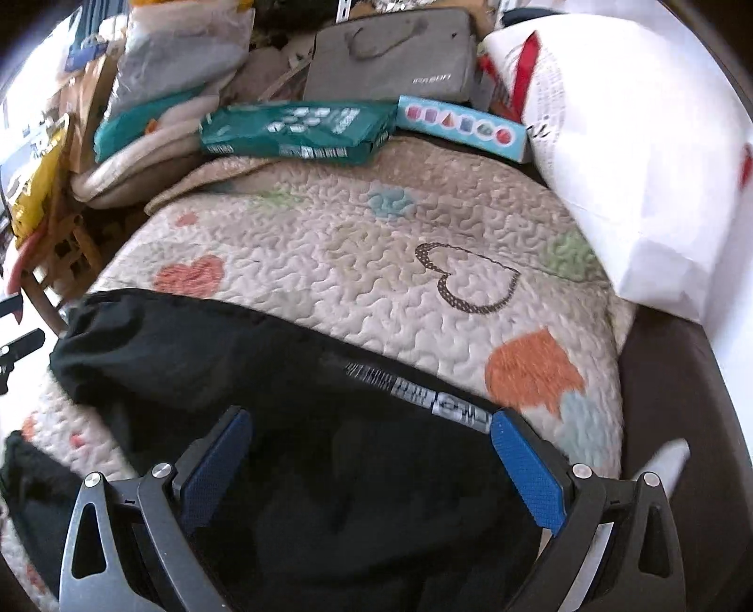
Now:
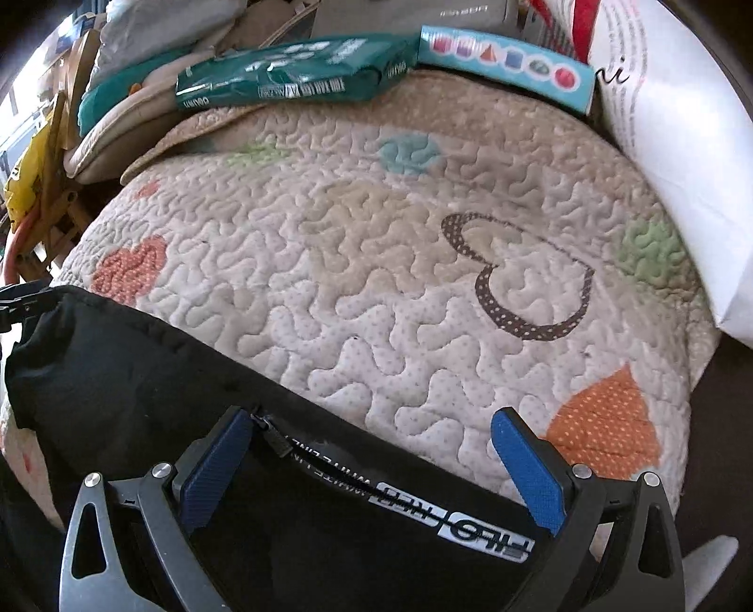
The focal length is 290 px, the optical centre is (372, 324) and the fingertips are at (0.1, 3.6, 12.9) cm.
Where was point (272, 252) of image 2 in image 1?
[310, 269]
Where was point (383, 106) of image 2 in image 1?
[372, 167]
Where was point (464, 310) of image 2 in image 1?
[432, 298]
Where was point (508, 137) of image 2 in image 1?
[459, 187]
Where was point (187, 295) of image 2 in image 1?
[249, 296]
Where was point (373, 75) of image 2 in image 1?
[367, 146]
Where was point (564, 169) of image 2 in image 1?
[499, 206]
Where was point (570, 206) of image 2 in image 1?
[504, 233]
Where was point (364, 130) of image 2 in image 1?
[358, 185]
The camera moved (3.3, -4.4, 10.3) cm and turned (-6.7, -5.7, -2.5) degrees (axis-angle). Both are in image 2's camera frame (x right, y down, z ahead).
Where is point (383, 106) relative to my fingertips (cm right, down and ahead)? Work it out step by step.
In image 1: (372, 167)
Lens distortion: large, but it mostly cancels out here
Corrected for the turn = (372, 167) rotated by (6.7, 5.7, 2.5) degrees = (410, 120)
Disparity in x = 410 - 383 = 27 px
Pixels from centre = 410 - 372 = 38 px
Depth = (focal length * move right - pixels from centre * move ahead) / disparity = (290 * 3.3 - 38 * 10.3) / 27 = (957 - 391.4) / 27 = 565.6 / 27 = 20.9 cm
Right of the camera ~ 1.0 cm
Down from the camera ~ -19.8 cm
From the fingertips = (right, down, depth) - fingertips = (1.0, -19.8, 20.9) - (0.1, 3.6, 12.9) = (0.9, -23.4, 8.0) cm
Between the fingers? no
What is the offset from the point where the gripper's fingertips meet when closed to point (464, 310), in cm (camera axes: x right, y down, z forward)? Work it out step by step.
In image 1: (432, 298)
Lens distortion: small
Corrected for the turn = (432, 298) rotated by (6.7, 5.7, 2.5) degrees = (466, 266)
Disparity in y = 266 - 310 = -44 px
Pixels from centre = 266 - 324 = -58 px
Depth = (focal length * move down - pixels from centre * move ahead) / disparity = (290 * (-4.4) - (-58) * 10.3) / (-44) = (-1276 - (-597.4)) / (-44) = -678.6 / (-44) = 15.4 cm
Right of the camera ~ 5.1 cm
Down from the camera ~ -0.8 cm
From the fingertips = (right, down, depth) - fingertips = (5.1, -0.8, 15.4) - (0.1, 3.6, 12.9) = (5.0, -4.4, 2.5) cm
Between the fingers? no
